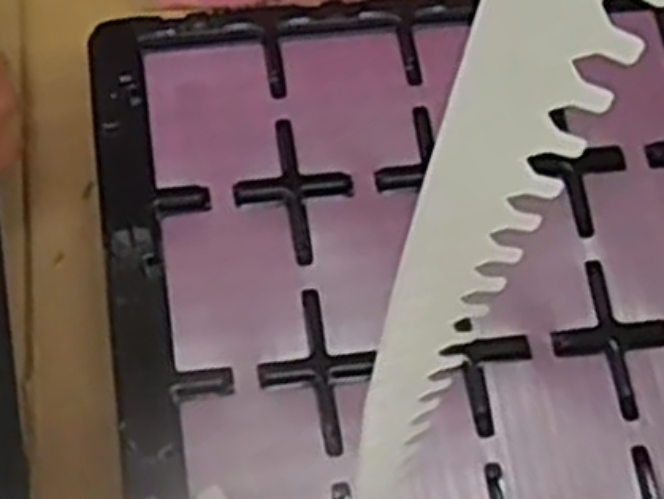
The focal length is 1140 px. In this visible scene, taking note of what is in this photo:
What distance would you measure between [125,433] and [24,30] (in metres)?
0.292

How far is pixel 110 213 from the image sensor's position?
0.630m

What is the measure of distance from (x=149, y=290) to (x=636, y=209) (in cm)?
28.1

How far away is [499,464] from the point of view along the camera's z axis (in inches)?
24.02

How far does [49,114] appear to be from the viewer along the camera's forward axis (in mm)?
711

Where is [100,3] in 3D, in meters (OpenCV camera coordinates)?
(-0.151, -0.161, 0.731)

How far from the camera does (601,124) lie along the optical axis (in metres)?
0.677

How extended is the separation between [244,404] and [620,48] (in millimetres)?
420

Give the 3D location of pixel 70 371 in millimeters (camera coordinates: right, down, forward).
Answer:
(-155, 72, 673)

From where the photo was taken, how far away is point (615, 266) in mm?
654

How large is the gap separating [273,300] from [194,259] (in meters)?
0.049

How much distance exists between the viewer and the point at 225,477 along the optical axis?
1.918 ft

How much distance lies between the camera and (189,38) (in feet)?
2.179

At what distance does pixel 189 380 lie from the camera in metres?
0.601

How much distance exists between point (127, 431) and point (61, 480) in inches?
3.89

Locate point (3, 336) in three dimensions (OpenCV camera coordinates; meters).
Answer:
(-0.197, 0.052, 0.680)

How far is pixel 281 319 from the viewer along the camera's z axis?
621mm
